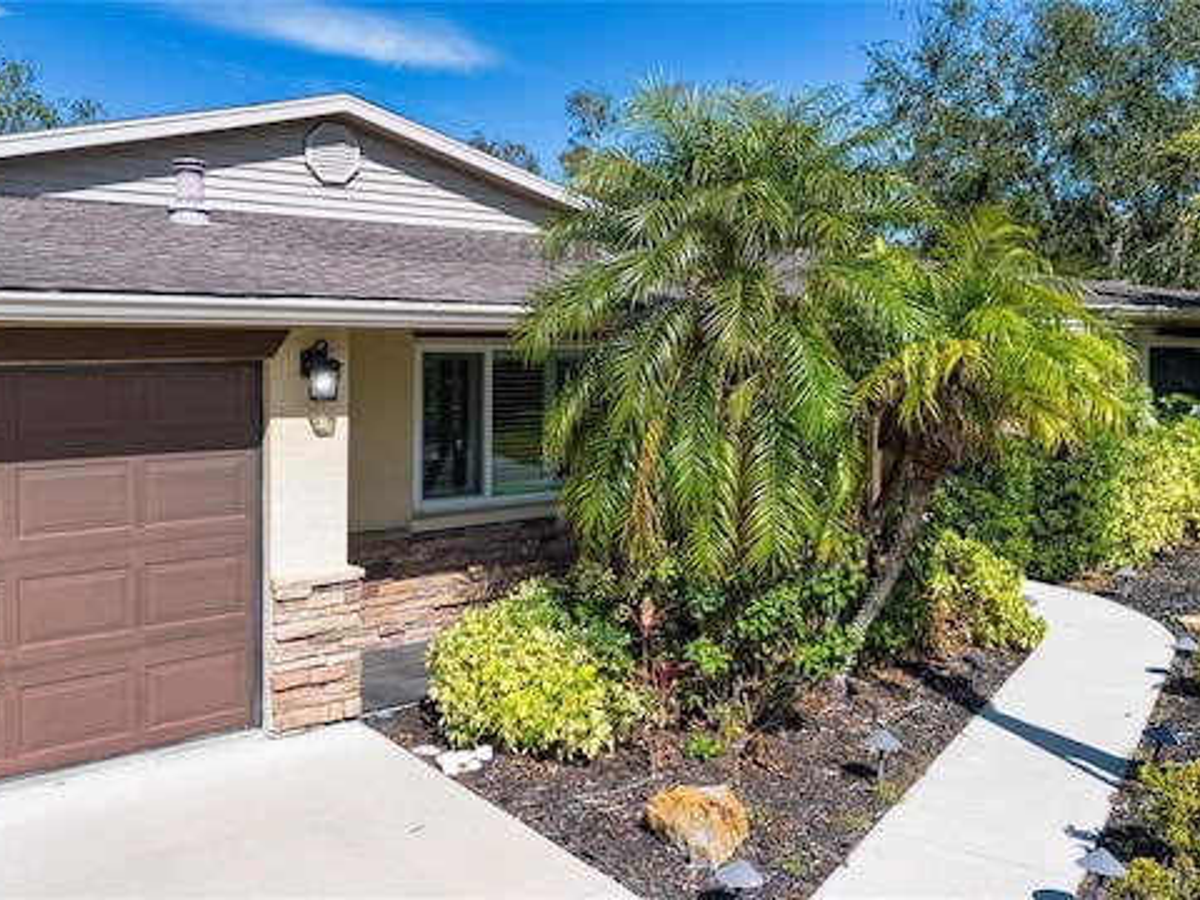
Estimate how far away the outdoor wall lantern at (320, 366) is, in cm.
709.0
